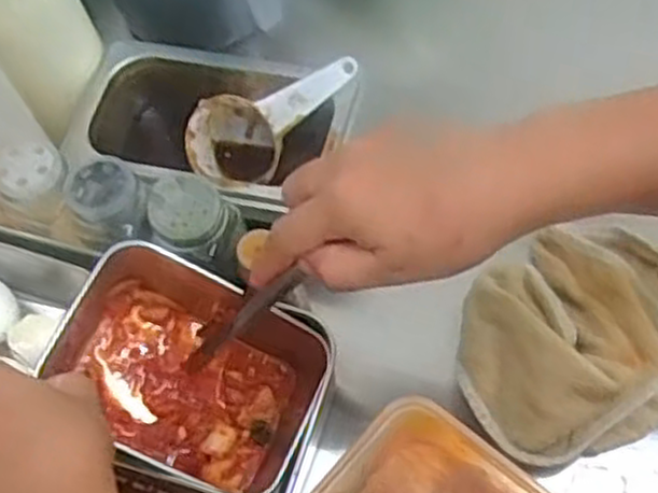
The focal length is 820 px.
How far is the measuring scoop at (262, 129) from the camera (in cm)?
52.2
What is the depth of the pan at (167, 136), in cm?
53.8
